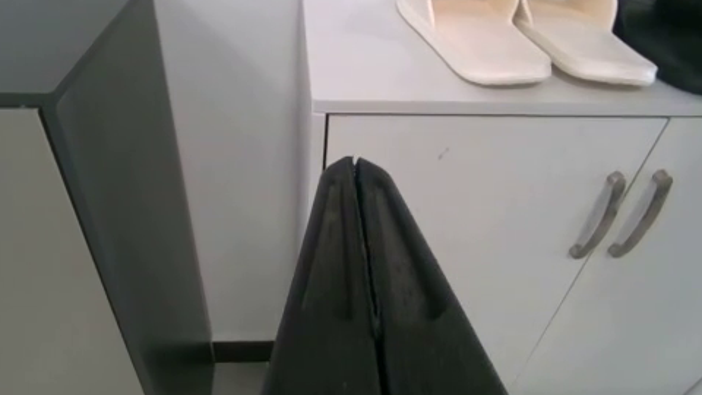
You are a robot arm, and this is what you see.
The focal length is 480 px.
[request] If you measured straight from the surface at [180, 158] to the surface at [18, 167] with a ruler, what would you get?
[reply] The segment joining the surface at [180, 158] and the surface at [18, 167] has a length of 12.4 inches.
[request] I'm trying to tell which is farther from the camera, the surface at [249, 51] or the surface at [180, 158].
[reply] In this photo, of the surface at [249, 51] and the surface at [180, 158], the more distant one is the surface at [180, 158].
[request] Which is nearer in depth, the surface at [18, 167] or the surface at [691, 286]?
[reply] Measured from the camera, the closer of the surface at [18, 167] and the surface at [691, 286] is the surface at [18, 167].
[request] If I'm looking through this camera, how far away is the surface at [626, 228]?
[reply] The camera is separated from the surface at [626, 228] by 15.6 inches.
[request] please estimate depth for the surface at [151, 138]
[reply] In camera coordinates, the surface at [151, 138] has a depth of 18.5 inches.
